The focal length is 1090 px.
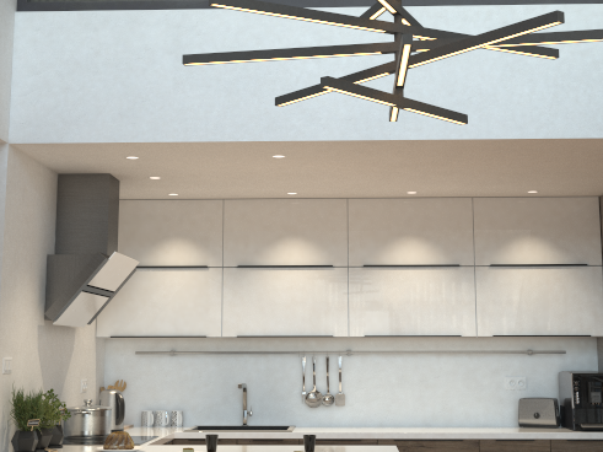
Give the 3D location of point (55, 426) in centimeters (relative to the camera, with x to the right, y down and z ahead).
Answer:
(-132, 107, 595)

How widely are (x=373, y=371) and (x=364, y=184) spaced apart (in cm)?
149

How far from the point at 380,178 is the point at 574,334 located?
181 centimetres

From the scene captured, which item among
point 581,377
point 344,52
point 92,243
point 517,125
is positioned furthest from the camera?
point 581,377

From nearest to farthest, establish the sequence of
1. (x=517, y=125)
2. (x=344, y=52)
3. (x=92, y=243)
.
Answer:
(x=344, y=52) < (x=517, y=125) < (x=92, y=243)

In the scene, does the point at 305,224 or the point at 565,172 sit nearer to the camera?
the point at 565,172

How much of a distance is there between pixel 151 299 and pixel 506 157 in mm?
2787

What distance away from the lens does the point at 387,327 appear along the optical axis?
7423 millimetres

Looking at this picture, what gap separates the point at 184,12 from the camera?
558 centimetres

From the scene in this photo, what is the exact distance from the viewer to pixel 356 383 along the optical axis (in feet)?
25.3

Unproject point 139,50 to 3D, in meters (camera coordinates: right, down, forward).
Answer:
(-0.84, -0.90, 5.57)

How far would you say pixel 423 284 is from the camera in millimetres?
7444

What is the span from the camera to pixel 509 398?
25.1 feet

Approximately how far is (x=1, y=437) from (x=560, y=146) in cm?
319

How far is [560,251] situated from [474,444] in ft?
4.69

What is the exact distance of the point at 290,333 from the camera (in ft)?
24.4

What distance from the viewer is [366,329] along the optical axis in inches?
292

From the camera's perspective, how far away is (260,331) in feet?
24.5

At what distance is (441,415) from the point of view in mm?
7657

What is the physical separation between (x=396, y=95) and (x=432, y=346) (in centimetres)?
507

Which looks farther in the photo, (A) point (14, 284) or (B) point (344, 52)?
(A) point (14, 284)

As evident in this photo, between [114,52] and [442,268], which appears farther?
[442,268]

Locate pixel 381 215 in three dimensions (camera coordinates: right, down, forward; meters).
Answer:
(0.55, -0.07, 7.51)
